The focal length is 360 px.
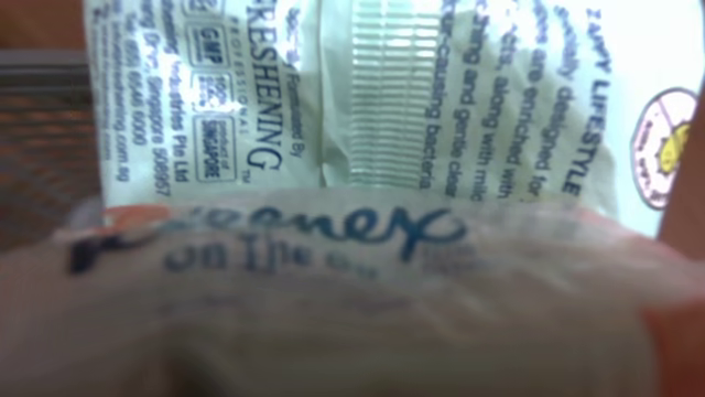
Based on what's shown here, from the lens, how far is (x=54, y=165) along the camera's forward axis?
444mm

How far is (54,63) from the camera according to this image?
1.090 ft

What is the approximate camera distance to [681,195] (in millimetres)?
594

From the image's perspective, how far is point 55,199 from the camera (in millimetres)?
489

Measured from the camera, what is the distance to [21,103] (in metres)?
0.356

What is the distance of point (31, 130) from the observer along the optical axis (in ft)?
1.263

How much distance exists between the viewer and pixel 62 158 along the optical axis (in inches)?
17.11

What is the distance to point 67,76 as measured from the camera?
34.1cm

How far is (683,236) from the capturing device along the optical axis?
567 millimetres

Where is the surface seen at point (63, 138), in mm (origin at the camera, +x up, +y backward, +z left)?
(70, -405, 332)
